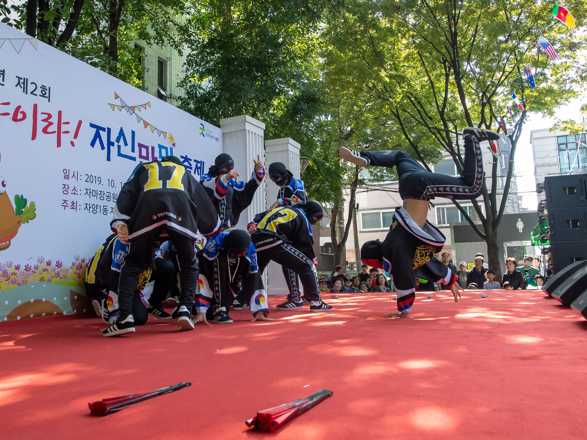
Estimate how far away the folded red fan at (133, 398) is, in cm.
160.2
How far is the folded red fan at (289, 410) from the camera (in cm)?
142.3
